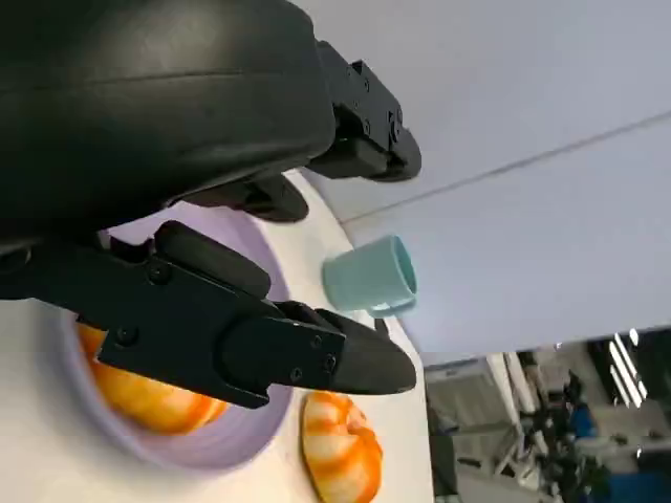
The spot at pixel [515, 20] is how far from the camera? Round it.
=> I'd say 0.40 metres.
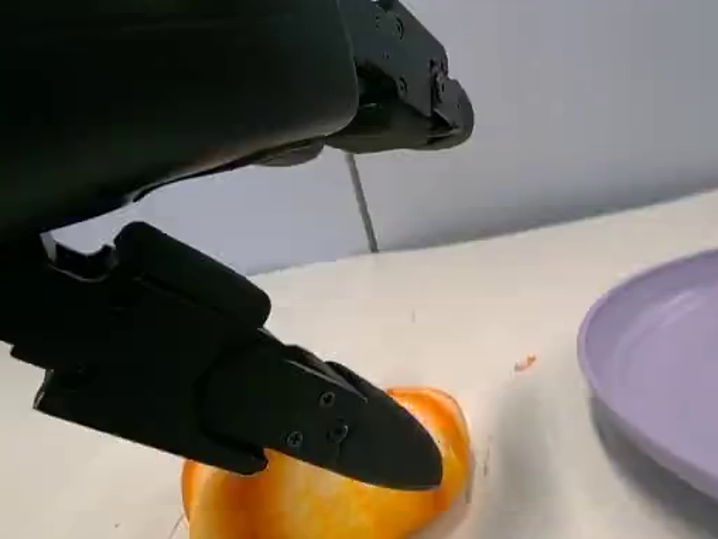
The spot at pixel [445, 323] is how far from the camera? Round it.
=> I'd say 0.35 metres.
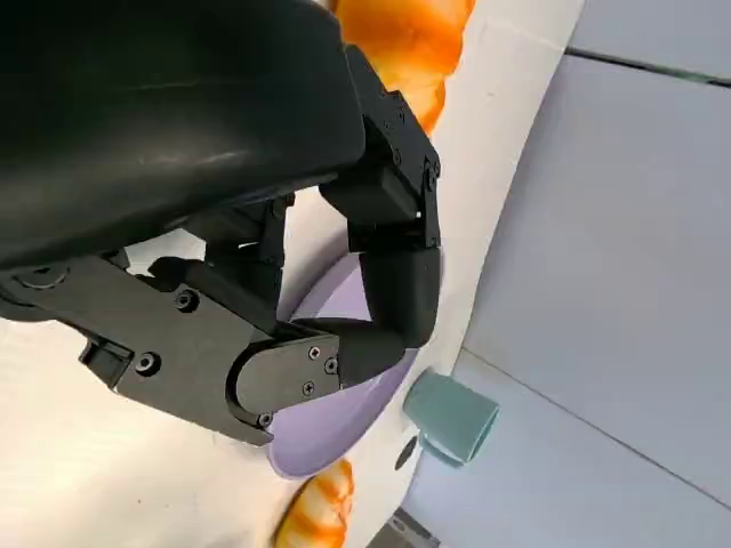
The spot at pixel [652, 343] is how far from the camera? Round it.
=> I'd say 0.48 metres.
